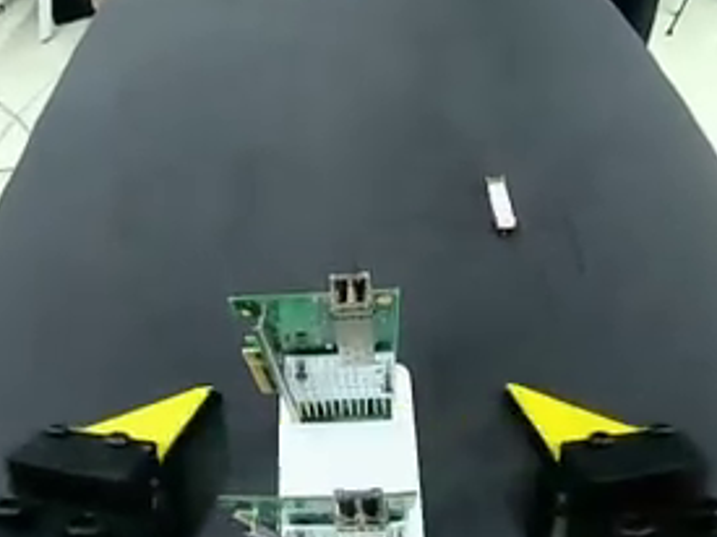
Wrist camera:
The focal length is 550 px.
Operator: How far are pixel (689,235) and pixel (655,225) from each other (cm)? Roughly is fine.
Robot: Estimated: 3 cm.
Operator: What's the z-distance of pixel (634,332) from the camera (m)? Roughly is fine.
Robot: 0.34 m from the camera.
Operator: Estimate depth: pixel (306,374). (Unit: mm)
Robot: Roughly 254 mm.
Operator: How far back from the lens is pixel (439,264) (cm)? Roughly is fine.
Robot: I'd estimate 38 cm.
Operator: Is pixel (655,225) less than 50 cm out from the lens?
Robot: yes
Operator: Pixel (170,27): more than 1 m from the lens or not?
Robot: no
